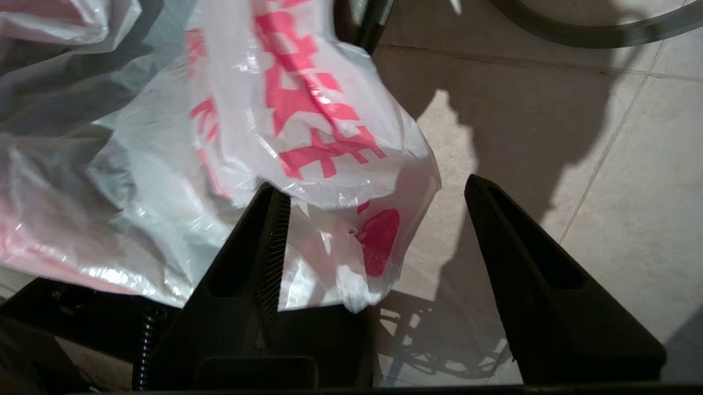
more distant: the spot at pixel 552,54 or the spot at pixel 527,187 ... The spot at pixel 527,187
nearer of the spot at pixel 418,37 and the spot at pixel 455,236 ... The spot at pixel 418,37
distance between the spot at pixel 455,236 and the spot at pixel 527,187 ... 10 centimeters
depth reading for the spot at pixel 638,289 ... 38 centimeters
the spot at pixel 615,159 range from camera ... 33 centimeters
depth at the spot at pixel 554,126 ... 33 centimeters
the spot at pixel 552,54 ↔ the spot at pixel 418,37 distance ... 12 centimeters
